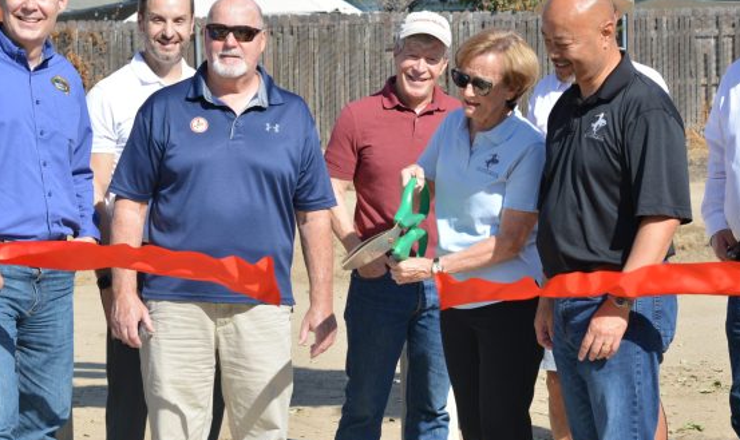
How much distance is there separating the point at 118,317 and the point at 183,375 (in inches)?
12.0

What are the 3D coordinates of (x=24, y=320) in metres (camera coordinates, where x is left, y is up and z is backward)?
(1.19, -0.35, -4.68)

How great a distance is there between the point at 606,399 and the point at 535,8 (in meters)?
20.2

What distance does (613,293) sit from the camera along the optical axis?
3.98 m

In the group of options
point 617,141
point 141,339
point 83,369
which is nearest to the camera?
point 617,141

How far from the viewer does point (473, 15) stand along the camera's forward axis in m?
21.1

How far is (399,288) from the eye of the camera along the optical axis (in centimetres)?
520

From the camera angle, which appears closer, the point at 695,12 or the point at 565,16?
the point at 565,16

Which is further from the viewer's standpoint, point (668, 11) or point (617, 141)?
point (668, 11)

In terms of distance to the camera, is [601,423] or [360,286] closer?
[601,423]

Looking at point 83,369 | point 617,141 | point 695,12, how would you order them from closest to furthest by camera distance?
point 617,141 < point 83,369 < point 695,12

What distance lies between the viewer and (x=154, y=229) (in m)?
4.73

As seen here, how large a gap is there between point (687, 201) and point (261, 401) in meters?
1.68

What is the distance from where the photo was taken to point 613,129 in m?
3.98

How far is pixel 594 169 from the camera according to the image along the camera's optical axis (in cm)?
403

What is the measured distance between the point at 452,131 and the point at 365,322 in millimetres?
865

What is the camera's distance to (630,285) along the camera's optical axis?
3.96 metres

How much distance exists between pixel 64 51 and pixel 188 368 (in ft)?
57.9

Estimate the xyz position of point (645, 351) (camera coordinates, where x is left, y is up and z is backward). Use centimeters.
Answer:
(-85, -40, -411)

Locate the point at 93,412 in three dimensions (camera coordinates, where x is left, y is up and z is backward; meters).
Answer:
(1.57, -1.09, -7.67)

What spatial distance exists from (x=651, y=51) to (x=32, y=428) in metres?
17.1

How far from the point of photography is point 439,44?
17.3 ft

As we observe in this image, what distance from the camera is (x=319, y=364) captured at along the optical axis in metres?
9.08
